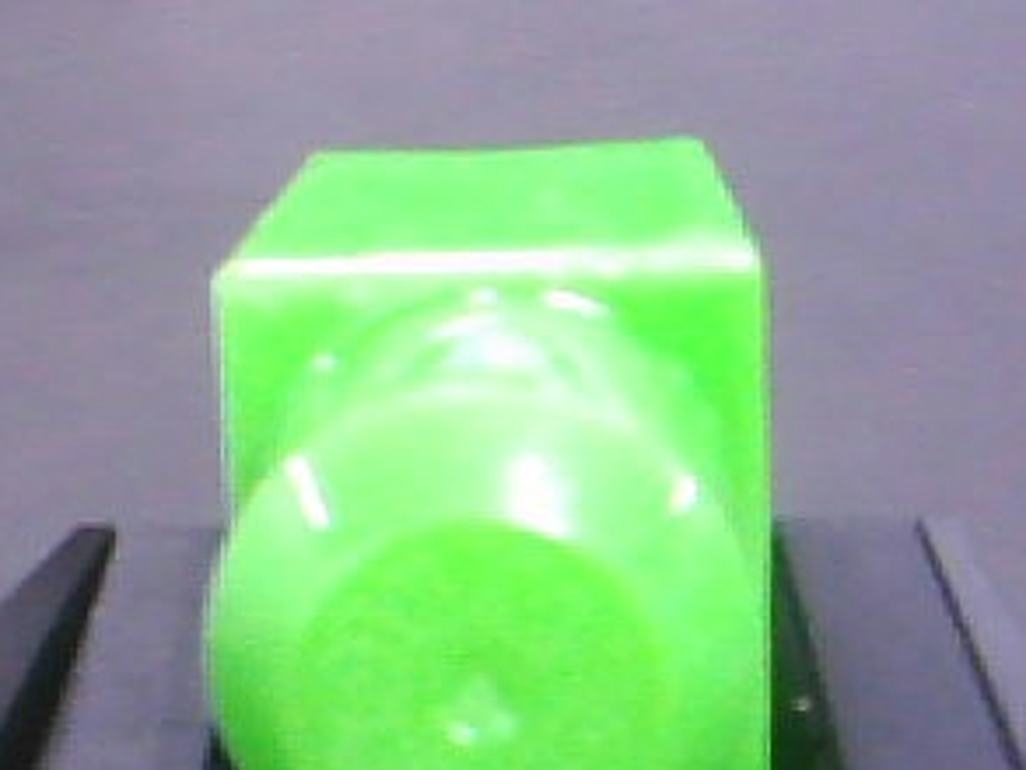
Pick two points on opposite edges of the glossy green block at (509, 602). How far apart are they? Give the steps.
Physical size ≈ 3.0 cm
Edges: (211, 602), (765, 602)
Size in the image = 765 − 211 = 554 px
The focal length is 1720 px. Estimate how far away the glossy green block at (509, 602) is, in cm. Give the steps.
Distance = focal length × physical size ÷ size in the image = 1720 × 3.0 ÷ 554 = 9.3 cm
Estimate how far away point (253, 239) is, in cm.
12.2
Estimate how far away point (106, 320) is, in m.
0.64
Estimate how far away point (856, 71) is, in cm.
77.5
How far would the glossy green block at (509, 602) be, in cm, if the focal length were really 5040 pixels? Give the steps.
Distance = focal length × physical size ÷ size in the image = 5040 × 3.0 ÷ 554 = 27.3 cm
